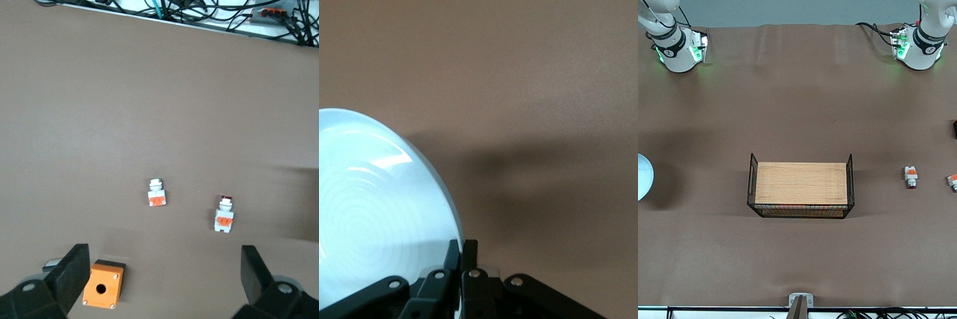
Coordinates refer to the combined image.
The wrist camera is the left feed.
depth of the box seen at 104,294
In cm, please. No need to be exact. 56cm
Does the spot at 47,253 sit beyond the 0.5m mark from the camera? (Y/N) Y
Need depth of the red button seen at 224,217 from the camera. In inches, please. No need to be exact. 23in
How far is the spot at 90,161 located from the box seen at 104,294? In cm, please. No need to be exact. 30cm
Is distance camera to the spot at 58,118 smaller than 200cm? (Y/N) Y
